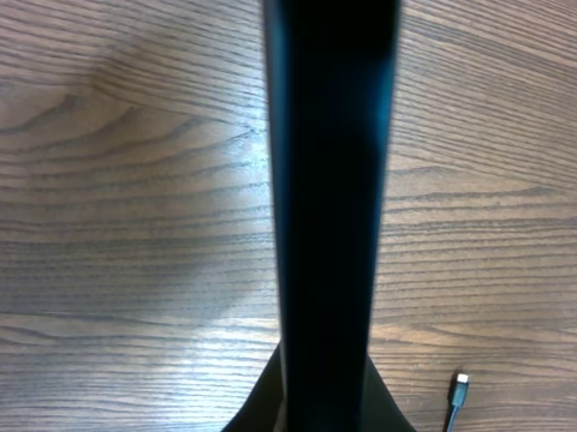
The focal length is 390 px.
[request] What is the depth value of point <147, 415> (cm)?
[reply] 25.3 centimetres
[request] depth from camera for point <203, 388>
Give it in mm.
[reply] 258 millimetres
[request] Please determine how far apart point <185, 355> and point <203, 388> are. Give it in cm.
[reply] 2.6 centimetres
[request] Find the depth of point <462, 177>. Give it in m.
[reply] 0.273 metres
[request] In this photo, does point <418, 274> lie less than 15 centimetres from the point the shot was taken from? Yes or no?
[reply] no
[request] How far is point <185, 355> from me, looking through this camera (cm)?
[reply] 25.1 centimetres
